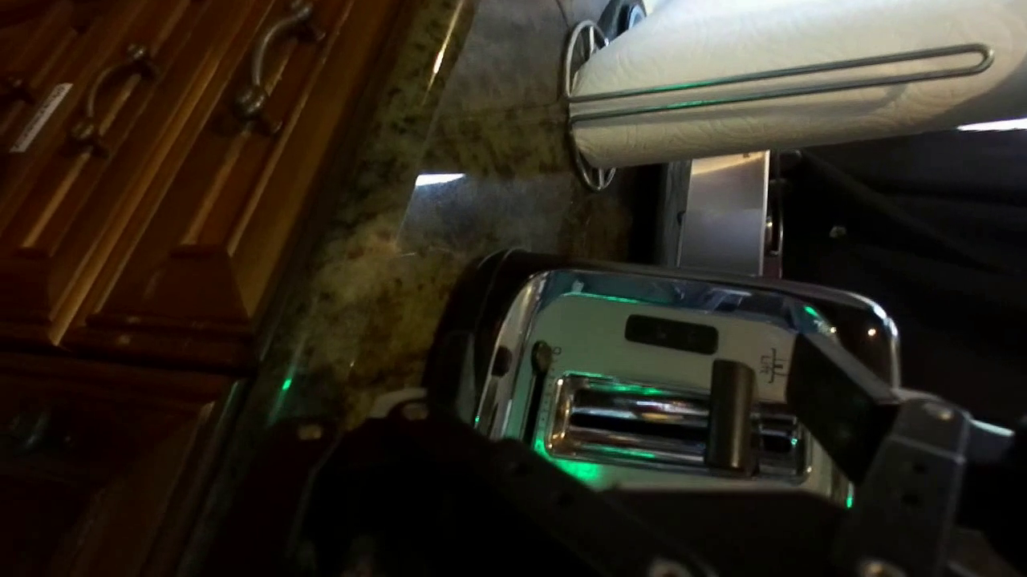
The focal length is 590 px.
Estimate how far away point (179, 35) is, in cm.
44.8
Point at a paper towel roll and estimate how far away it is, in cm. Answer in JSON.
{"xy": [762, 88], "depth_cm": 35.5}
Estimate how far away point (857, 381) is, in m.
0.129
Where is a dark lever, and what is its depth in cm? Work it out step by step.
Pixel: (731, 417)
Edges: (729, 470), (737, 361)
Size in the image = sqrt((737 - 729)^2 + (470 - 361)^2) = 109 px
Actual size ≈ 3.9 cm
Depth = focal length * actual size / size in the image = 590 * 3.9 / 109 = 21.1 cm
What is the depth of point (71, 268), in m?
0.348
